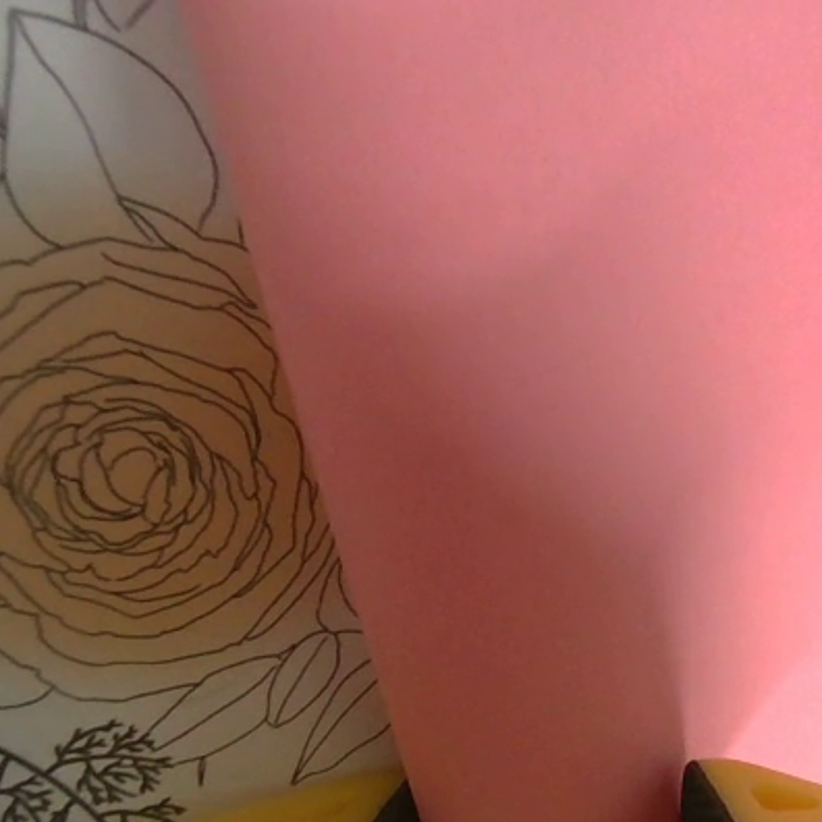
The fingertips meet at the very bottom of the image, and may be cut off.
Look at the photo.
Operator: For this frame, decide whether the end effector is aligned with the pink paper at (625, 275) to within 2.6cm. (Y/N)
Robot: N
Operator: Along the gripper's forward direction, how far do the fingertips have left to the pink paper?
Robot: 1.3cm
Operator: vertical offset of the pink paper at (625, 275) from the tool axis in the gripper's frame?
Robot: up 5.7cm
